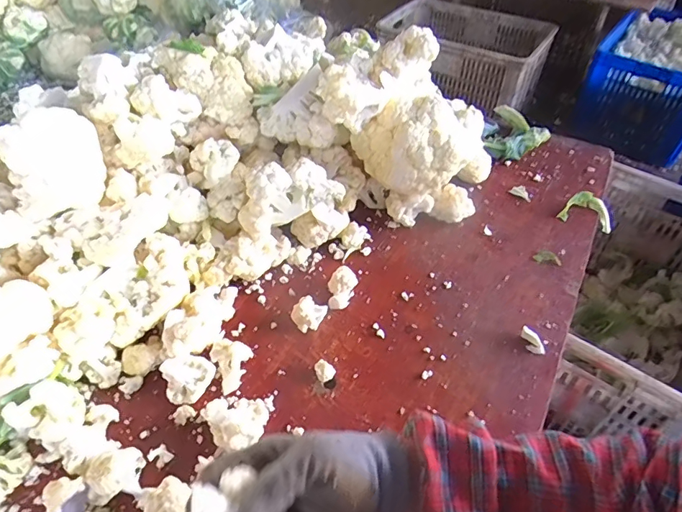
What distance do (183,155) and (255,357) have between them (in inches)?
12.14

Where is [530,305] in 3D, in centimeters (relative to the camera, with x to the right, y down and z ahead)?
(25.7, 6.7, 63.2)

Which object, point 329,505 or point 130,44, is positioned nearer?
point 329,505

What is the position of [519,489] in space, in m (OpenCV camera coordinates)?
(0.122, 0.160, 0.320)

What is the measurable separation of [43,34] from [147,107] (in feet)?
5.04

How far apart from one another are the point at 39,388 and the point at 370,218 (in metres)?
0.48

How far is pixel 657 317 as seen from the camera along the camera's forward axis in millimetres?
959

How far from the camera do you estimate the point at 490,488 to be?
12.44 inches

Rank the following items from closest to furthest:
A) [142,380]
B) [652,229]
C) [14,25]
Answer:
[142,380], [652,229], [14,25]

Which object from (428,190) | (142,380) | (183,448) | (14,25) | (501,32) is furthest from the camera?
(14,25)

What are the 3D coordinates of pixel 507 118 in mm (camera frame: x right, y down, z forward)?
(325, -269, 910)

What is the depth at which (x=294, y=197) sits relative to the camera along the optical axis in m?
0.61

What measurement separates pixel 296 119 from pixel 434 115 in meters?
0.19

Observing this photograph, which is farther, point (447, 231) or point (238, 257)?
point (447, 231)

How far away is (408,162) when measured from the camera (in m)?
0.62

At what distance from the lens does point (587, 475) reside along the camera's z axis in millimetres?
314

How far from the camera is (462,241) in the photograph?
2.330ft

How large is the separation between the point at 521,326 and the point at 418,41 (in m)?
0.39

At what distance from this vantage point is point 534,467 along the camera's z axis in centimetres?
32.2

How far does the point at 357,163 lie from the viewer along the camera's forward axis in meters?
0.70

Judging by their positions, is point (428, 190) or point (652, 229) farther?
point (652, 229)

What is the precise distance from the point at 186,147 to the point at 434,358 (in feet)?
1.48

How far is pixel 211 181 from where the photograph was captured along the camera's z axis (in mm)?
610
